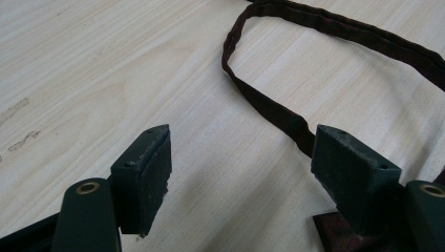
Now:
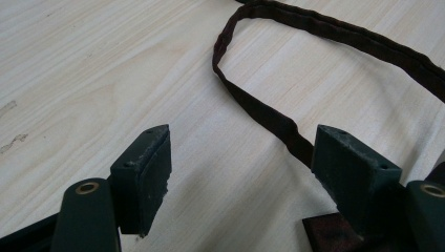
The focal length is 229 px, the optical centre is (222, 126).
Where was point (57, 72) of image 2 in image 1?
[67, 70]
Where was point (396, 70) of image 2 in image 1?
[406, 68]
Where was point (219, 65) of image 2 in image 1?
[229, 63]
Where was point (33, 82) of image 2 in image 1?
[44, 80]
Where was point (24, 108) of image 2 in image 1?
[36, 105]
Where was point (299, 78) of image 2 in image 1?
[308, 76]
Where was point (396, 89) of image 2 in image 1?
[406, 87]
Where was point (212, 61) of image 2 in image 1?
[221, 59]
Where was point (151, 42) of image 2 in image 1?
[160, 40]
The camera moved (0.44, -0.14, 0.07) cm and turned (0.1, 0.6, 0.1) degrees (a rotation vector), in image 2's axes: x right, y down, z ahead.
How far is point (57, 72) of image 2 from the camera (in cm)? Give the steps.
Same point in image 1: (67, 70)
Lens distortion: small
With the camera's turn undone = (67, 70) rotated by (-0.1, -0.6, -0.1) degrees = (63, 70)
Shift in x = 63 - 57 = 6 px, too small to triangulate
Depth by eye ~ 15.4 cm
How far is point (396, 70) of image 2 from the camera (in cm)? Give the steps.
Same point in image 1: (406, 68)
Lens distortion: small
With the camera's turn undone = (406, 68) rotated by (-0.1, -0.6, -0.1) degrees = (402, 69)
Shift in x = 402 - 396 = 6 px, too small to triangulate
Depth by eye ~ 15.4 cm
